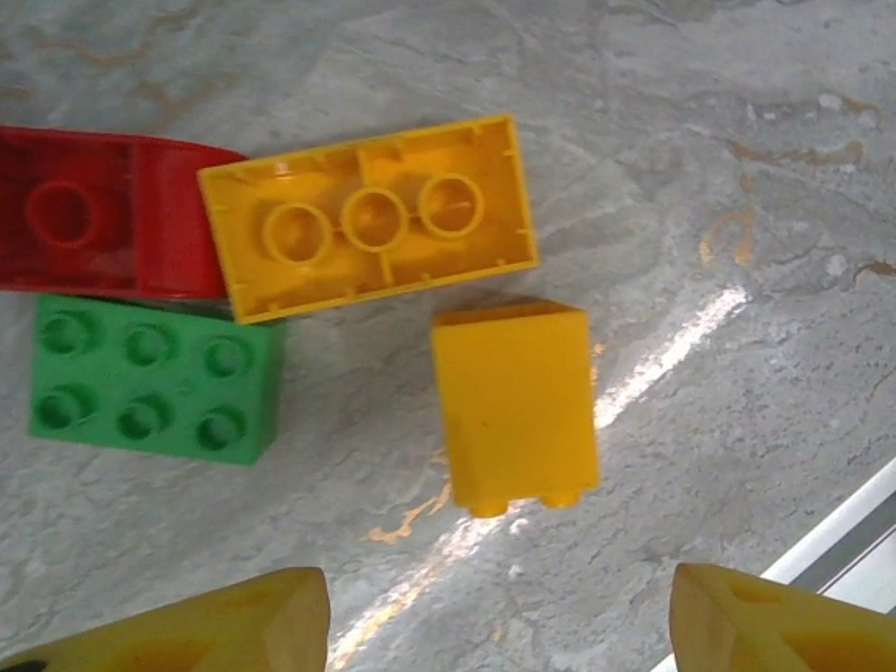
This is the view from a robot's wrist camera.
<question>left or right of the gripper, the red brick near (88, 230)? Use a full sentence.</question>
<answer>To bring the tool in line with the red brick near (88, 230), nudge it left.</answer>
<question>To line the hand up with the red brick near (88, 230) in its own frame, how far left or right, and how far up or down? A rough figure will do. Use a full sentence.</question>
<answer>The sideways and vertical offset from the gripper's axis to the red brick near (88, 230) is 8 cm left and 4 cm up.</answer>
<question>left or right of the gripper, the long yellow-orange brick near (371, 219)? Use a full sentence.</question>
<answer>To bring the tool in line with the long yellow-orange brick near (371, 219), nudge it left.</answer>
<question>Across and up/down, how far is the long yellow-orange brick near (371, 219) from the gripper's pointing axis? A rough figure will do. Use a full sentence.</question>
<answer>Aligning the claw with the long yellow-orange brick near (371, 219) in the gripper's frame takes 3 cm left and 4 cm up.</answer>
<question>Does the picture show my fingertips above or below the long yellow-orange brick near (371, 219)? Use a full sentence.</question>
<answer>The fingertips appear below the long yellow-orange brick near (371, 219) in the picture.</answer>
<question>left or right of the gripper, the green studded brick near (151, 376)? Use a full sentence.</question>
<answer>To bring the tool in line with the green studded brick near (151, 376), nudge it left.</answer>
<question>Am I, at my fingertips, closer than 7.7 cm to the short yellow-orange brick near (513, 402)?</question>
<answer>Yes</answer>
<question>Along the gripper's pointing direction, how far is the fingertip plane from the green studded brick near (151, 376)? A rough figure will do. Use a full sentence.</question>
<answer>Only counting the approach direction, the green studded brick near (151, 376) is forward of the fingertip plane by 5 cm.</answer>
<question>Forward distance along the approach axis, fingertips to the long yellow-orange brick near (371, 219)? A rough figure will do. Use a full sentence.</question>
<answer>The forward offset of the long yellow-orange brick near (371, 219) from the gripper's fingertips along the tool axis is 6 cm.</answer>
